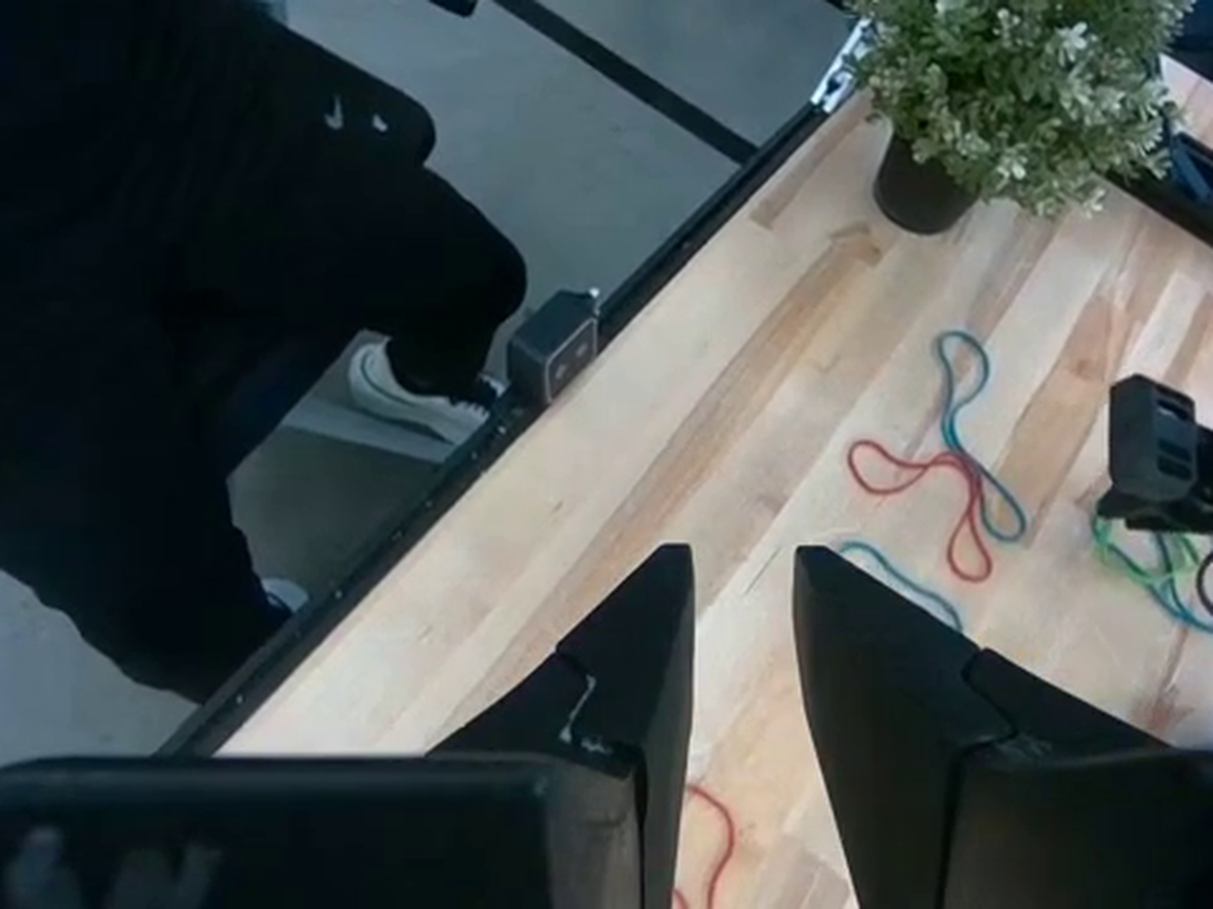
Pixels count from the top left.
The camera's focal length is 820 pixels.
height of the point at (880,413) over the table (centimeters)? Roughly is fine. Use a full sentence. Relative to the table, the height of the point at (880,413) is 0 cm.
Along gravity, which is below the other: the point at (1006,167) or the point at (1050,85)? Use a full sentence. Of the point at (1006,167) and the point at (1050,85), the point at (1006,167) is lower.
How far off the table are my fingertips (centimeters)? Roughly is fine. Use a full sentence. The fingertips are 32 cm off the table.
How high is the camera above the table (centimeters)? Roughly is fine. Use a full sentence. The camera is 42 cm above the table.
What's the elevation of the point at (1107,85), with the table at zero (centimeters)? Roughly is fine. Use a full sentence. Measured up from the table, the point at (1107,85) is at 17 cm.
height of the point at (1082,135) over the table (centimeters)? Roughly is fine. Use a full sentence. Relative to the table, the height of the point at (1082,135) is 14 cm.
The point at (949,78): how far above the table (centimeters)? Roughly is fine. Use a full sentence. The point at (949,78) is 14 cm above the table.
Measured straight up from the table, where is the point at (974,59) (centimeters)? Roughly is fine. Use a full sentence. Relative to the table, the height of the point at (974,59) is 15 cm.
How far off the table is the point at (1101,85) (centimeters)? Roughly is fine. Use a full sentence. Relative to the table, the height of the point at (1101,85) is 17 cm.
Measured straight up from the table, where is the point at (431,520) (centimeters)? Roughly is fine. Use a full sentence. Relative to the table, the height of the point at (431,520) is 0 cm.
